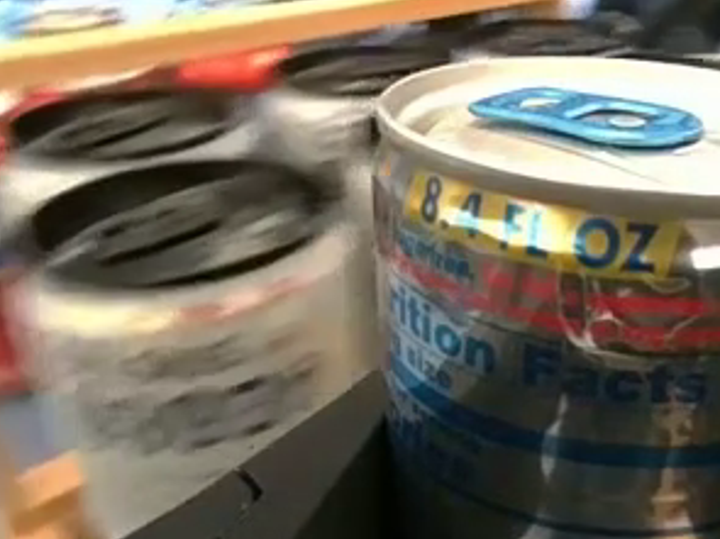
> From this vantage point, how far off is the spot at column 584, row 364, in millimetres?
66
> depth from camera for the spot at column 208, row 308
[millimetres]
145
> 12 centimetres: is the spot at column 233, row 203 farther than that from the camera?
Yes
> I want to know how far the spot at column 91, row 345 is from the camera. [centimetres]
15.1
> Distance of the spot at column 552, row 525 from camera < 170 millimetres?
Yes
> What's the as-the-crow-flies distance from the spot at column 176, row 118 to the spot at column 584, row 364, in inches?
6.6
